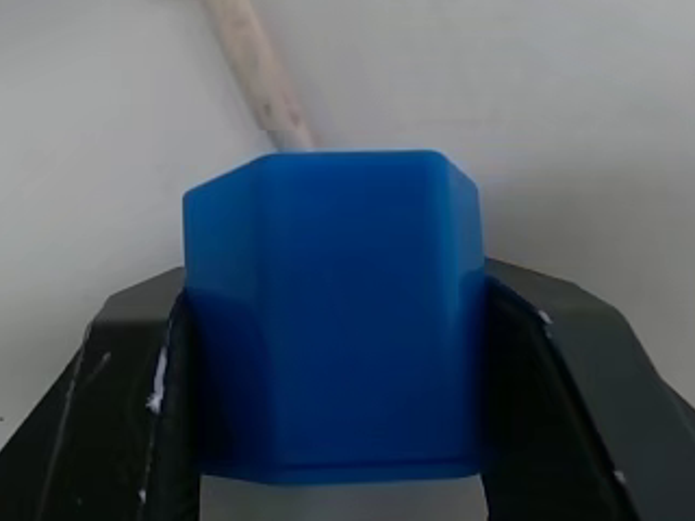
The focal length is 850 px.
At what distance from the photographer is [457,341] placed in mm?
81

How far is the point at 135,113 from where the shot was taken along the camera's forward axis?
0.344 ft

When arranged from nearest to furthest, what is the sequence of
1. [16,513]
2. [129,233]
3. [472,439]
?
[16,513] < [472,439] < [129,233]

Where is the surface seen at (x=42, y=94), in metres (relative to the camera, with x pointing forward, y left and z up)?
(0.105, 0.039, 0.021)

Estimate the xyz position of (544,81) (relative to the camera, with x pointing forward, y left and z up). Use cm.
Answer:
(10.8, -2.4, 2.2)

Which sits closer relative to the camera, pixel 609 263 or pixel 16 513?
pixel 16 513

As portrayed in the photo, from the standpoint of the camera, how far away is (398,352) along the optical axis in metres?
0.079

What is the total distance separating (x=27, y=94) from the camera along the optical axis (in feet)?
0.346

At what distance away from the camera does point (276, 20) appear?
10.7cm

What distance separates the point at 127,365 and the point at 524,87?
63mm

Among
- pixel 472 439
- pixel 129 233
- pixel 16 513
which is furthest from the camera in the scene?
pixel 129 233

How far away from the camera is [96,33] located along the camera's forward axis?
106 mm

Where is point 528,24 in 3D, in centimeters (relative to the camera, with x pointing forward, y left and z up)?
(10.9, -2.3, 3.0)

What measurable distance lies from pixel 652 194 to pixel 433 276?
0.040 meters

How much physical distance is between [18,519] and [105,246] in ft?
0.157

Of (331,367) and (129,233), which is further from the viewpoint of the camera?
(129,233)

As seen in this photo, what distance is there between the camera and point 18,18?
0.107 metres

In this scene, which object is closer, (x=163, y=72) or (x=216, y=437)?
(x=216, y=437)

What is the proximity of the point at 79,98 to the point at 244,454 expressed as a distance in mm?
53

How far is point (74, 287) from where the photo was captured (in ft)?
0.337

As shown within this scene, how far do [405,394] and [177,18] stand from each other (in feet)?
0.189

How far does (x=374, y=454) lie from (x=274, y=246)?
21 mm

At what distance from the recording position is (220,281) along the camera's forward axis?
3.30 inches
